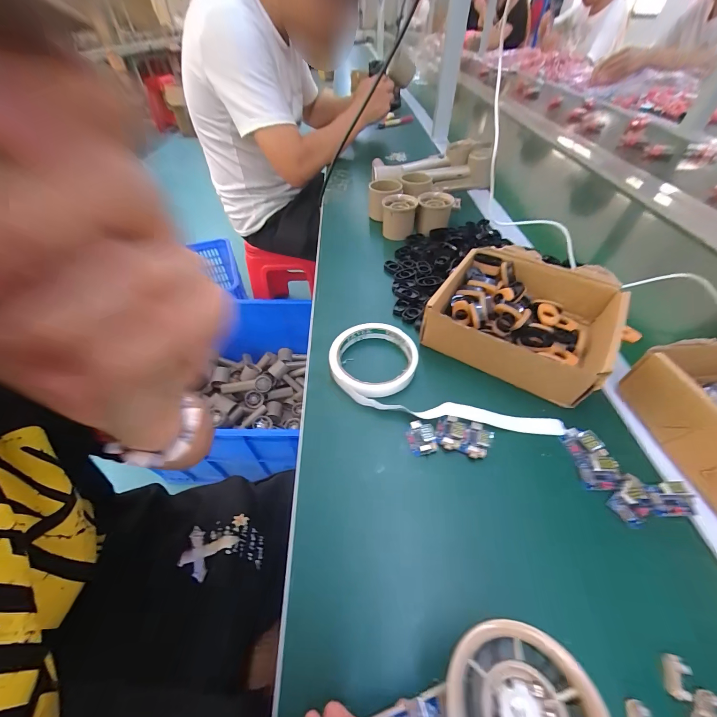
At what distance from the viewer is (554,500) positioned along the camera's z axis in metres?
0.242

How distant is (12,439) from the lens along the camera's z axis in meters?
0.184

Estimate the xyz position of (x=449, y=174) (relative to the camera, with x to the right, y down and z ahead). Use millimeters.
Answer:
(186, -374, 621)

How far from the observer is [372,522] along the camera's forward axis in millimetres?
247

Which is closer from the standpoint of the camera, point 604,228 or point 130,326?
point 130,326

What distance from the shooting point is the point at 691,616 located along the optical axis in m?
0.193

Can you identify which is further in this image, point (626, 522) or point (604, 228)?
point (604, 228)

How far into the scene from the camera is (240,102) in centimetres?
62.1

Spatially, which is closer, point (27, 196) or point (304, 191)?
point (27, 196)

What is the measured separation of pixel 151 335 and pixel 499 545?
266 mm

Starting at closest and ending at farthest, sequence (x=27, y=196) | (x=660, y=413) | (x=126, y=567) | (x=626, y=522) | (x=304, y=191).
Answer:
(x=27, y=196) < (x=626, y=522) < (x=660, y=413) < (x=126, y=567) < (x=304, y=191)

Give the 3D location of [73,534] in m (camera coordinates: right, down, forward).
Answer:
(-0.212, 0.131, 0.227)

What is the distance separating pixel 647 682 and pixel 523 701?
11.2 centimetres

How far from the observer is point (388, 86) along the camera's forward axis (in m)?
0.717

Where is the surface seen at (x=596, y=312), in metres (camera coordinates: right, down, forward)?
(0.271, -0.052, 0.346)

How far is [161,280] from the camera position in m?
0.094

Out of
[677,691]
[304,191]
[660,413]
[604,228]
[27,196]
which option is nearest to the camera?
[27,196]

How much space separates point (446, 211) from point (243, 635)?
2.177ft

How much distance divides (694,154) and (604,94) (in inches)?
20.53

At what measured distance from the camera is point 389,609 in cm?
21.9

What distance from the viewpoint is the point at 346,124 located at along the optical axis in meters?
0.699

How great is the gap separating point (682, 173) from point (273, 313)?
121.6 centimetres

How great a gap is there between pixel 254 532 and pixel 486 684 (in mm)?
295
